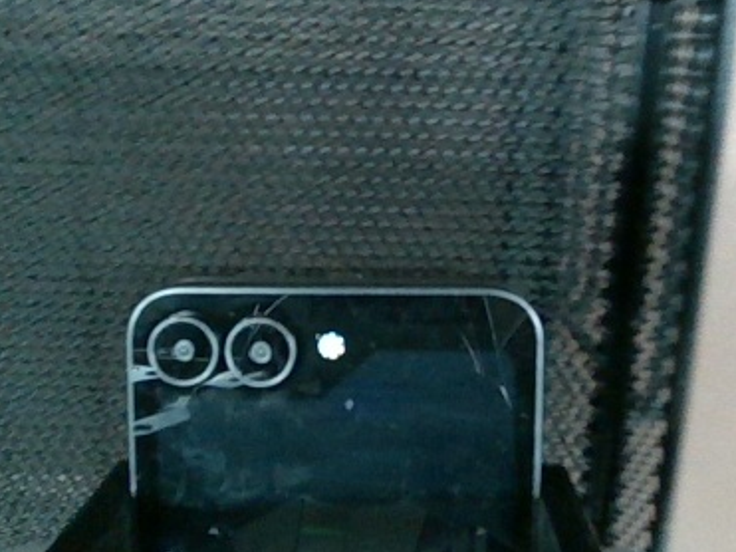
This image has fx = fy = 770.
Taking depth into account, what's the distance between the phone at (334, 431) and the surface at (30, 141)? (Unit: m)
0.180 metres
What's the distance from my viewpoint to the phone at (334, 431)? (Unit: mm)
140 millimetres
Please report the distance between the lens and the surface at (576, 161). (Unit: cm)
26.2 centimetres
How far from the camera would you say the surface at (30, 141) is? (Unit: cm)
26.3 centimetres
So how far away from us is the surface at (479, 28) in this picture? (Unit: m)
0.253 metres
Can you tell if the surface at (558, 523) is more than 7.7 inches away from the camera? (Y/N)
N
